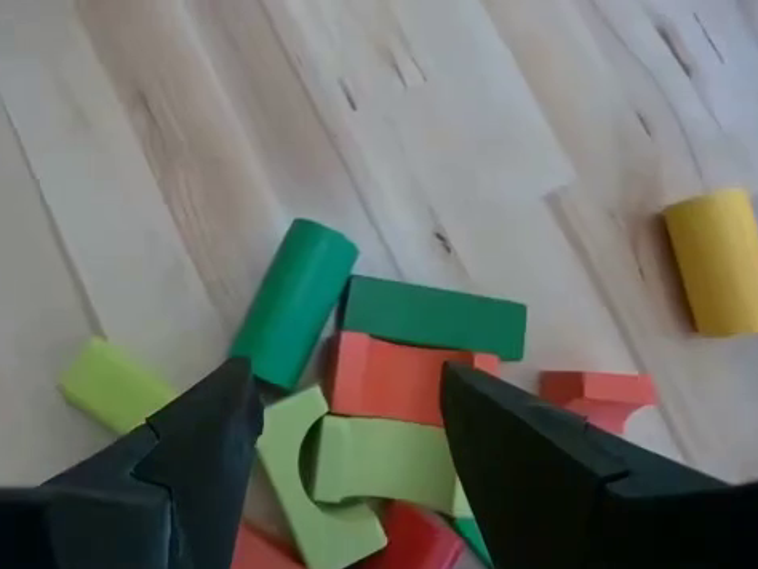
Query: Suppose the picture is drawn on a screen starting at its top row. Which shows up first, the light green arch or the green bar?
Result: the green bar
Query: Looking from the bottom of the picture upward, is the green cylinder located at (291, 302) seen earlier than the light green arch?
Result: no
